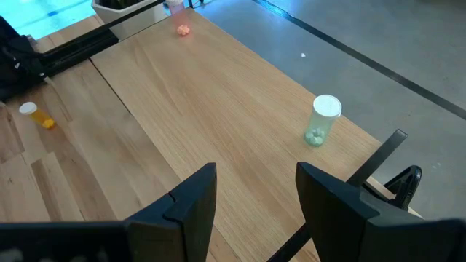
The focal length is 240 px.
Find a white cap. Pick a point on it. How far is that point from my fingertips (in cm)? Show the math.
Where the fingertips would meet: pixel (260, 171), depth ≈ 10.9 cm
White cap: pixel (325, 105), depth ≈ 22.4 cm
Ahead = object depth − fingertip depth = 22.4 − 10.9 = 11.5 cm
Right of the fingertips ≈ 7.3 cm
Down from the fingertips ≈ -4.3 cm
Distance = √(ahead² + right² + down²) = √(11.5² + 7.3² + (-4.3)²) = 14.3 cm
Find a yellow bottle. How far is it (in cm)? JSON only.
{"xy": [30, 110], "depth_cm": 44.4}
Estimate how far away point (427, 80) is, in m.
1.60
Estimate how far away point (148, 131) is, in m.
0.29
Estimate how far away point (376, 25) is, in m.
1.95
